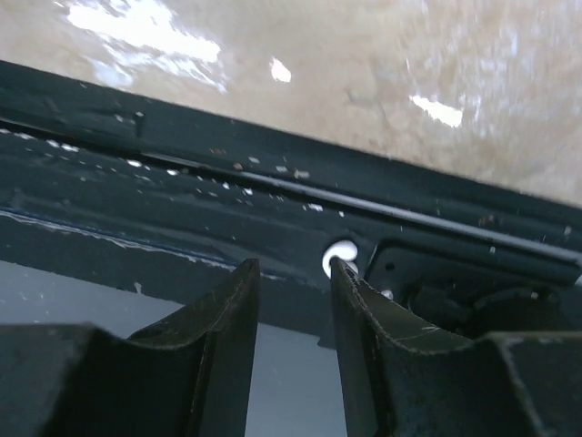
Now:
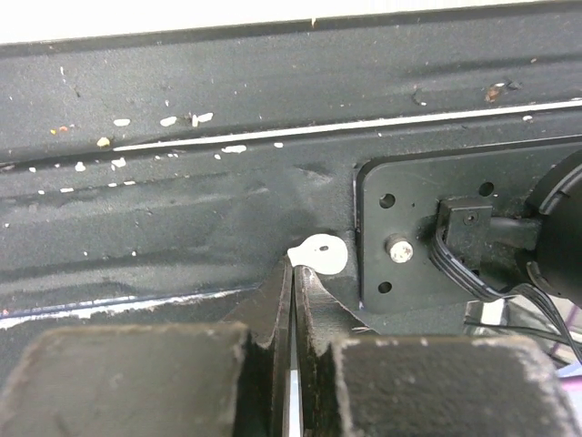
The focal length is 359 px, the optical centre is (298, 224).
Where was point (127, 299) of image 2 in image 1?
[219, 260]
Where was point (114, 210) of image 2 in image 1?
[234, 213]
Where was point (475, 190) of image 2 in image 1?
[442, 279]
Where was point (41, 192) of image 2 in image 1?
[198, 190]
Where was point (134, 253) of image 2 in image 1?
[234, 238]
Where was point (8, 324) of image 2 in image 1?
[149, 249]
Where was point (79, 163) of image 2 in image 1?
[225, 182]
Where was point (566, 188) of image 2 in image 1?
[493, 300]
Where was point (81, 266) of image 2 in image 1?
[201, 233]
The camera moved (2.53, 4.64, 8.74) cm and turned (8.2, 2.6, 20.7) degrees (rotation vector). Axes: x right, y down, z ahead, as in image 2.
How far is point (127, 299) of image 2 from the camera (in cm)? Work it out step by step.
Same point in image 1: (219, 260)
Lens distortion: small
Without the rotation = (219, 260) rotated by (-8.2, -2.6, -20.7) degrees = (227, 343)
Parallax in x = 227 - 127 = 100 px
Pixels from centre = 227 - 298 = -71 px
Depth = (focal length * move right - pixels from centre * move ahead) / parallax = (359 * 2.53 - (-71) * 8.74) / 100 = (908.27 - (-620.54)) / 100 = 1528.81 / 100 = 15.3 cm
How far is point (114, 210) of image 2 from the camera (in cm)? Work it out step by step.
Same point in image 1: (234, 213)
Lens distortion: small
Without the rotation = (234, 213) rotated by (-8.2, -2.6, -20.7) degrees = (226, 290)
Parallax in x = 226 - 114 = 112 px
Pixels from centre = 226 - 298 = -72 px
Depth = (focal length * move right - pixels from centre * move ahead) / parallax = (359 * 2.53 - (-72) * 8.74) / 112 = (908.27 - (-629.28)) / 112 = 1537.55 / 112 = 13.7 cm
